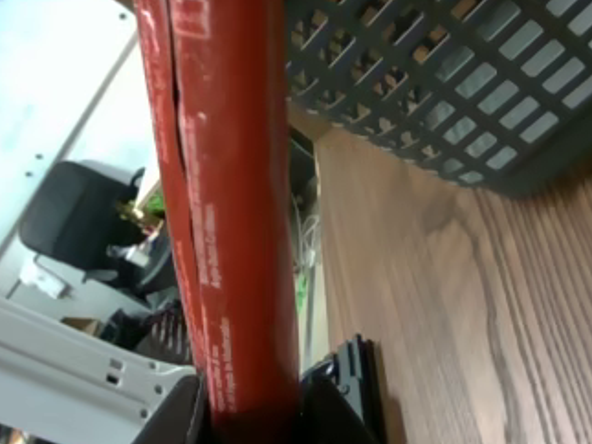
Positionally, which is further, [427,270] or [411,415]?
[427,270]

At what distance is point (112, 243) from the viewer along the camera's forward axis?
2.75 m

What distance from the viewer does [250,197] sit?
0.225ft

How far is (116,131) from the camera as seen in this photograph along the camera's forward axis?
260.1cm

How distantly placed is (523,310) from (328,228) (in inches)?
12.67

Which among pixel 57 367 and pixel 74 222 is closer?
pixel 57 367

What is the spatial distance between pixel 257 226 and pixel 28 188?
3.02 meters

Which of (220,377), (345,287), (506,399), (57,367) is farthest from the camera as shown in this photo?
(345,287)

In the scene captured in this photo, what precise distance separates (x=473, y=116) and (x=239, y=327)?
37.1 centimetres

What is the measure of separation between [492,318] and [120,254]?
8.202ft

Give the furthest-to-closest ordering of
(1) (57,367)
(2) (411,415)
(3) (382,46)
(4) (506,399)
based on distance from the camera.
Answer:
(2) (411,415) > (4) (506,399) > (3) (382,46) > (1) (57,367)

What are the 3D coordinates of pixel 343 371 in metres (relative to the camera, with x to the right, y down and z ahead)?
(0.040, 0.128, 0.528)

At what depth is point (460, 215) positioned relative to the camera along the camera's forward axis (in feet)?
1.76

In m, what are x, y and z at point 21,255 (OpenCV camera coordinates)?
(-1.423, 0.175, 2.998)

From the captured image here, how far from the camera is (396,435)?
0.48 m

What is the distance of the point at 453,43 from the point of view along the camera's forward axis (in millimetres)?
371

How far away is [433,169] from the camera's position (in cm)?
46.6

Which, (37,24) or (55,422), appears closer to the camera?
(55,422)

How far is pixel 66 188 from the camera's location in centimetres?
272.9

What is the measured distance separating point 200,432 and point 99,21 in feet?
7.86

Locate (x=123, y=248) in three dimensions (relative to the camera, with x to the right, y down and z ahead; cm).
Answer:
(-81.1, 12.3, 276.1)

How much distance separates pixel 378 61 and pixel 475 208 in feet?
0.65

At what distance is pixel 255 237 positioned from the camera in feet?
0.23
